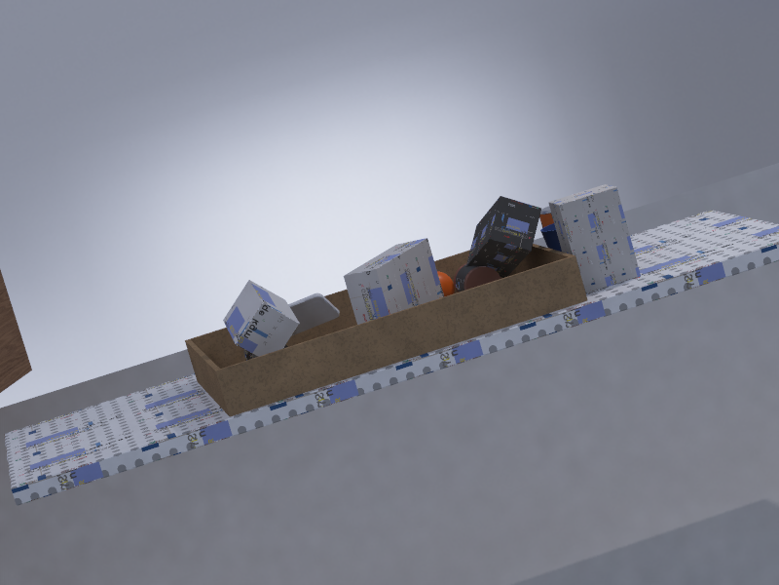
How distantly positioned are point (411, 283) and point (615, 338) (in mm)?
2679

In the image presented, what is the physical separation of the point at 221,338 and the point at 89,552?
1.824m

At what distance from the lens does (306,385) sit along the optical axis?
3561mm

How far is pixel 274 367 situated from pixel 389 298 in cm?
21.9

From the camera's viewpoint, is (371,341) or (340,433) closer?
(371,341)

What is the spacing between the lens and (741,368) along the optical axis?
5.553m

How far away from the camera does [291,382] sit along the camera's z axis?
11.667 ft

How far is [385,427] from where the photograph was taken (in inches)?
237.58

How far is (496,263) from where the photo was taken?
12.516ft

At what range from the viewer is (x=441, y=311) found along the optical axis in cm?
359.5

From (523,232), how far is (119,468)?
755 mm

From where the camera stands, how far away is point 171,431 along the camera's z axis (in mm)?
3560

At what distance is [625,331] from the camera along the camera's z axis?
6.360 metres

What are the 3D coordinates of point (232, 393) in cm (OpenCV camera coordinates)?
(-24.3, 15.6, 353.8)

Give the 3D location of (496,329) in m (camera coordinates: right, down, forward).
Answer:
(0.169, 0.058, 3.616)

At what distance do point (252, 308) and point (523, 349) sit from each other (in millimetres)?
2973

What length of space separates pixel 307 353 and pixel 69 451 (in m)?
0.419

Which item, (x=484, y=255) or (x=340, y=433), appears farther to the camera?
(x=340, y=433)

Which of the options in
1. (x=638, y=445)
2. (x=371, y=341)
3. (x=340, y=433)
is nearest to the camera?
(x=371, y=341)

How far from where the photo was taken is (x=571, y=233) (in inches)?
145.31

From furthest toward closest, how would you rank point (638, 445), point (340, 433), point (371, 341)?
point (340, 433)
point (638, 445)
point (371, 341)

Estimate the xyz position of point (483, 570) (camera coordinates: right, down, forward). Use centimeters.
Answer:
(18.5, 54.7, 450.3)
